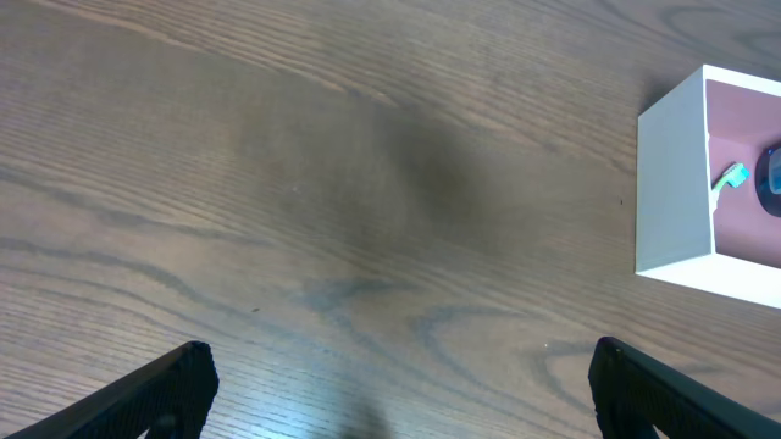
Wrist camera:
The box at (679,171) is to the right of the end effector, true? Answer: Yes
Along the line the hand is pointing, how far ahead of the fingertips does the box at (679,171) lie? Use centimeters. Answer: 28.0
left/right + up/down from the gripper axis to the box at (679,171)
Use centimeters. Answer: 26.6 right and 4.8 down
